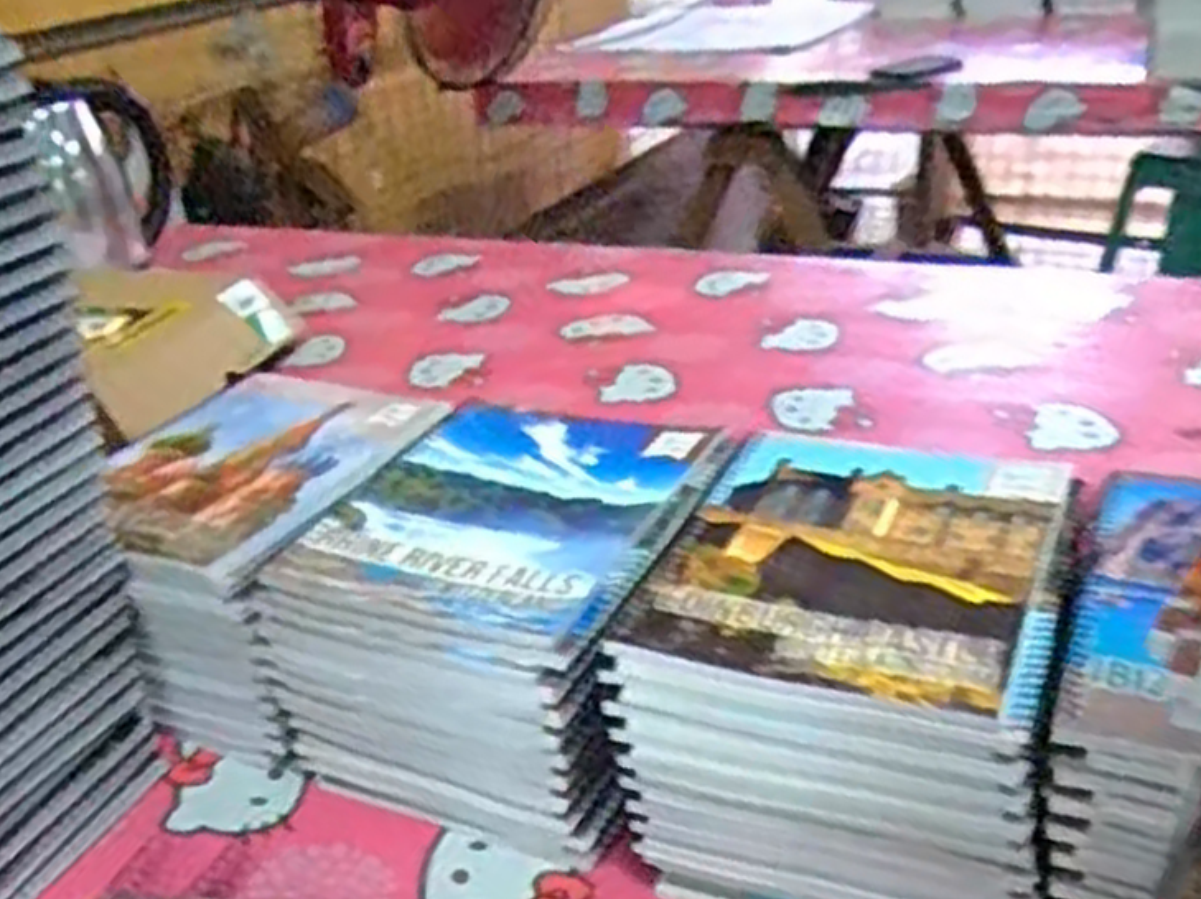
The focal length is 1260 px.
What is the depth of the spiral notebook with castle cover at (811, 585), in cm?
53.0
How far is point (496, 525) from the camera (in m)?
0.591
